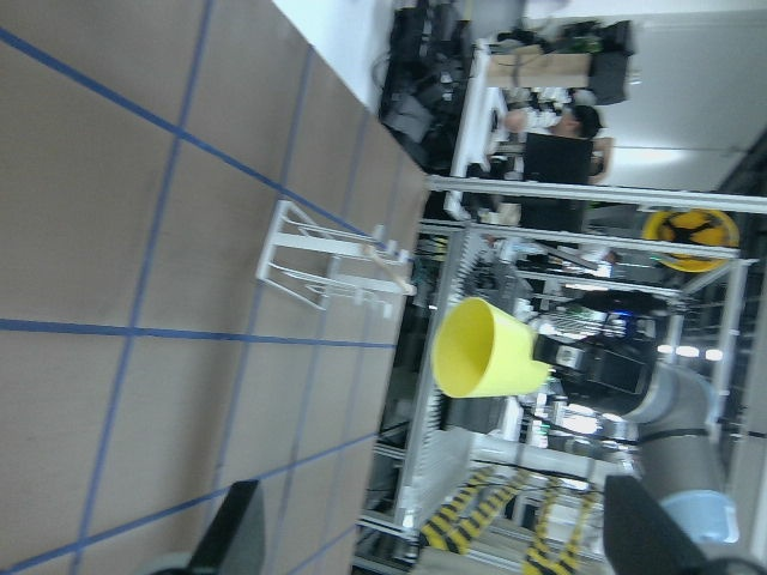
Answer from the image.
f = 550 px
Figure out the distance from the fingertips to the bright yellow IKEA cup at <483, 346>. In centimeters, please. Tell me briefly. 38.0 cm away.
